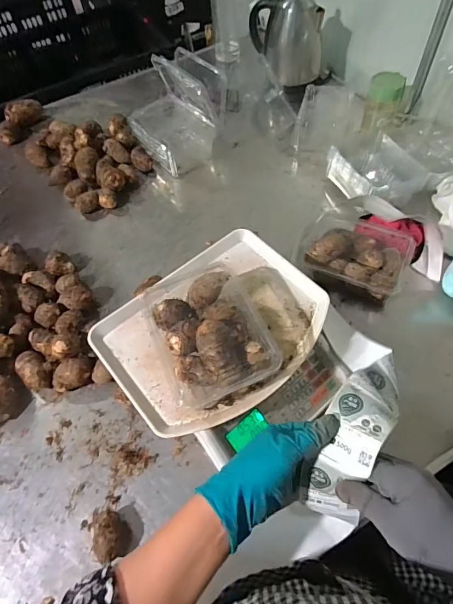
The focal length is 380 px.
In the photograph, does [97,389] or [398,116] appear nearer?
[97,389]

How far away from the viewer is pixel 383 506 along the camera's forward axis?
1.104 ft

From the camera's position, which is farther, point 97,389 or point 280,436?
point 97,389

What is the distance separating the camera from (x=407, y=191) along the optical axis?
0.74 metres

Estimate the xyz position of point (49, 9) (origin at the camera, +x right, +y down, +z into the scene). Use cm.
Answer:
(-79.8, -131.8, 173.1)

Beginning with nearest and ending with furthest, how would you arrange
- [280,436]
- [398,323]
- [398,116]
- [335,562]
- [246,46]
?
[280,436]
[335,562]
[398,323]
[398,116]
[246,46]

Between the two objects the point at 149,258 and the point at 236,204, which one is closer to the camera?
the point at 149,258

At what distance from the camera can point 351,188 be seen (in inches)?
29.60

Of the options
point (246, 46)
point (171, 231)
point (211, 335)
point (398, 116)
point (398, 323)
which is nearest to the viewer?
point (211, 335)

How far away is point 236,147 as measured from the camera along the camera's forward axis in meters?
0.92

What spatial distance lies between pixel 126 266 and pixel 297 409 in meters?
0.42

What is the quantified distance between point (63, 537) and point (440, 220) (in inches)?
32.15

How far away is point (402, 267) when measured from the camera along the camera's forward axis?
641mm

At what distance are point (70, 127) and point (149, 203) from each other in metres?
0.32

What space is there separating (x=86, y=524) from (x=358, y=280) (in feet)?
1.78

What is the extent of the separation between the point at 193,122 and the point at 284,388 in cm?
64.8

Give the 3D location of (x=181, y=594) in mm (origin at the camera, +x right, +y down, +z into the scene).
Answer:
(-37, 244, 321)

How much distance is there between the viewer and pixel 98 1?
143.8 cm

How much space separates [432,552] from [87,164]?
871 millimetres

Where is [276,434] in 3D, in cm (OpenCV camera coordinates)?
(4.6, 12.4, 36.0)

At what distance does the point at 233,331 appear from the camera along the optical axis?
1.581ft

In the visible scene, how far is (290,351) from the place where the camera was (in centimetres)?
51.3

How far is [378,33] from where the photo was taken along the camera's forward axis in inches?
33.84
